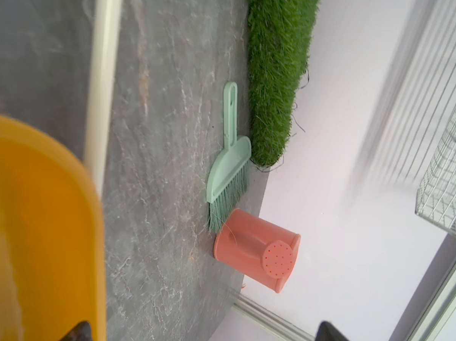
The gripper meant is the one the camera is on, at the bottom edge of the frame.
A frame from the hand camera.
Input: Would the hand remain short of the green brush following a 60 centimeters forward move along its axis?
Output: no
Input: Is the green brush positioned to the left or right of the gripper in this frame? Reply in plain English.
Output: The green brush? right.
